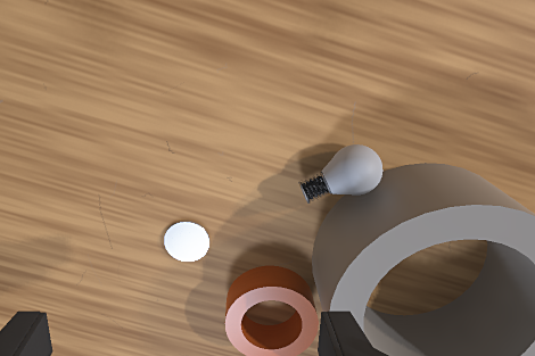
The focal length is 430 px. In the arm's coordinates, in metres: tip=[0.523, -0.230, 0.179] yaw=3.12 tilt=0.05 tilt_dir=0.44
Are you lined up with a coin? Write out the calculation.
Coin: pixel (187, 240)
Going straight down, the gripper lands at: (208, 200)
Error right in the image ≈ -0.012 m
Error up in the image ≈ -0.023 m
Image right, in the arm's axes = (cos(yaw), sin(yaw)) = (cos(3.12), sin(3.12)) = (-1.000, 0.022)
Image up, in the arm's axes = (-sin(yaw), cos(yaw)) = (-0.022, -1.000)
Move = error right · image right + error up · image up = -0.012 · (-1.000, 0.022) + (-0.023) · (-0.022, -1.000) = (0.013, 0.023) m
New position = tip + move = (0.523, -0.230) + (0.013, 0.023) = (0.536, -0.207) m
Length of the move = √(0.013² + 0.023²) = 0.026 m
Lined up (within 0.02 m)? 0.026 ≥ 0.02, so no
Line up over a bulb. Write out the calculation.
Bulb: pixel (346, 174)
Going straight down, the gripper lands at: (208, 200)
Error right in the image ≈ 0.063 m
Error up in the image ≈ 0.023 m
Image right, in the arm's axes = (cos(yaw), sin(yaw)) = (cos(3.12), sin(3.12)) = (-1.000, 0.022)
Image up, in the arm's axes = (-sin(yaw), cos(yaw)) = (-0.022, -1.000)
Move = error right · image right + error up · image up = 0.063 · (-1.000, 0.022) + 0.023 · (-0.022, -1.000) = (-0.064, -0.022) m
New position = tip + move = (0.523, -0.230) + (-0.064, -0.022) = (0.459, -0.252) m
Length of the move = √((-0.064)² + (-0.022)²) = 0.068 m
Lined up already (within 0.02 m)? 0.068 ≥ 0.02, so no
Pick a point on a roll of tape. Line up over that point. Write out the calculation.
Roll of tape: pixel (277, 334)
Going straight down, the gripper lands at: (208, 200)
Error right in the image ≈ 0.038 m
Error up in the image ≈ -0.078 m
Image right, in the arm's axes = (cos(yaw), sin(yaw)) = (cos(3.12), sin(3.12)) = (-1.000, 0.022)
Image up, in the arm's axes = (-sin(yaw), cos(yaw)) = (-0.022, -1.000)
Move = error right · image right + error up · image up = 0.038 · (-1.000, 0.022) + (-0.078) · (-0.022, -1.000) = (-0.036, 0.079) m
New position = tip + move = (0.523, -0.230) + (-0.036, 0.079) = (0.487, -0.151) m
Length of the move = √((-0.036)² + 0.079²) = 0.087 m
Lined up already (within 0.02 m)? 0.087 ≥ 0.02, so no
